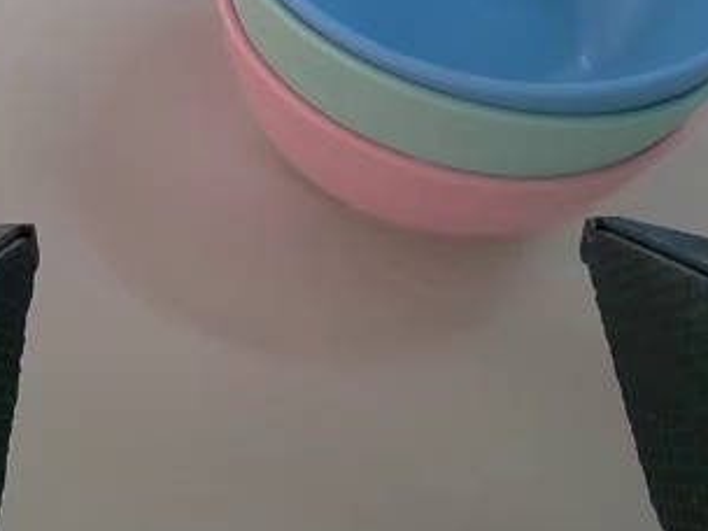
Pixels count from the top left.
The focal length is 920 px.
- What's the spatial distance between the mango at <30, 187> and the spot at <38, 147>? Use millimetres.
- mango not found
- Is there a green bowl in view? (Y/N)
- Y
- Along the viewing direction, how far away is the spot at <643, 380>? Use millimetres.
- 96 millimetres
